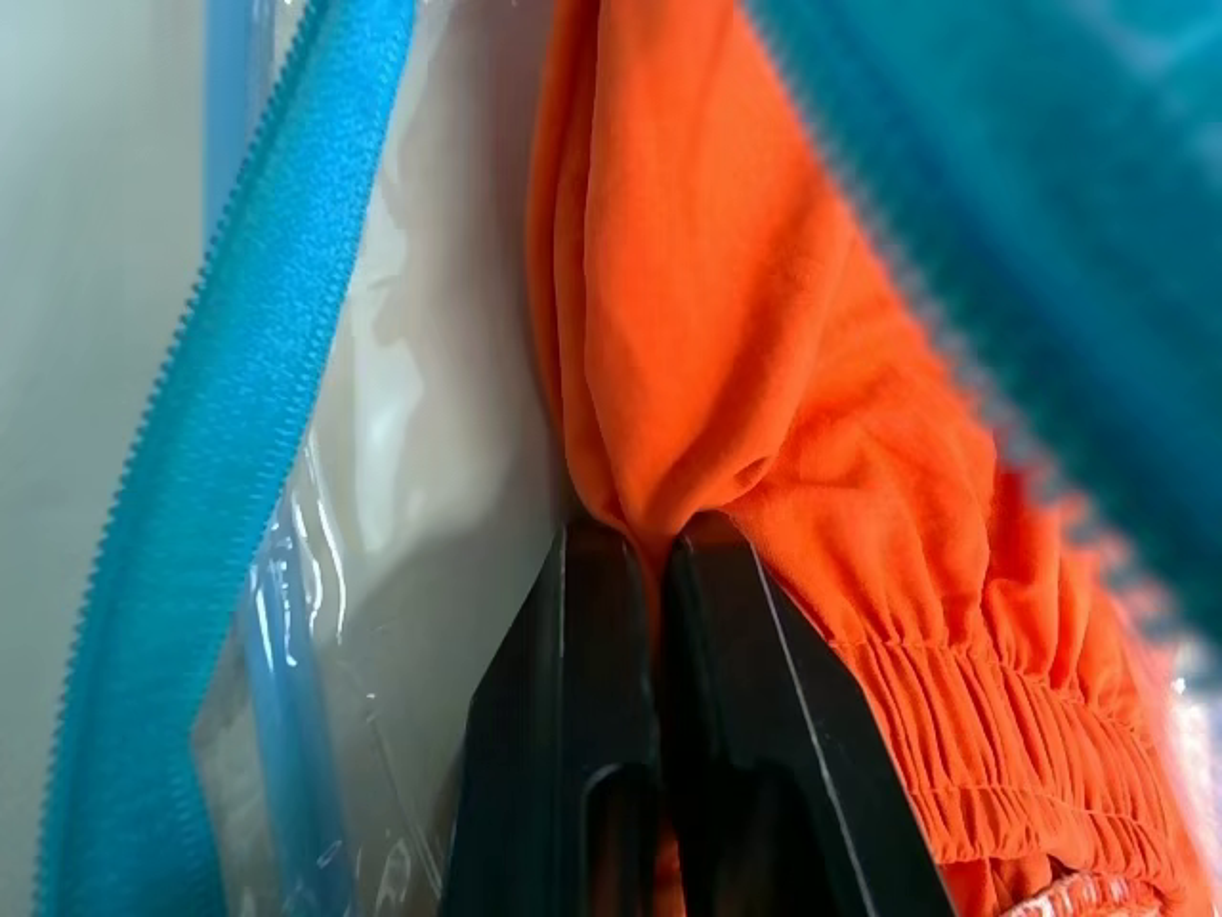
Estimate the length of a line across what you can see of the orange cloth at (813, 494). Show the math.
Real size ≈ 12.5 cm
Edges: (545, 72), (1057, 878)
Size in pixels = √((1057 − 545)² + (878 − 72)²) = 955 px
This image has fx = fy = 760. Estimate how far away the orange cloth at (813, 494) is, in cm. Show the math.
Distance from the camera = focal length × real size ÷ size in pixels = 760 × 12.5 ÷ 955 = 9.9 cm
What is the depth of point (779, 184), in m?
0.103
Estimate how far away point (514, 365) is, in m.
0.094
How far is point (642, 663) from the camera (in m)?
0.065
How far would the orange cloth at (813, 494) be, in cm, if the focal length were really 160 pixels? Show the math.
Distance from the camera = focal length × real size ÷ size in pixels = 160 × 12.5 ÷ 955 = 2.1 cm
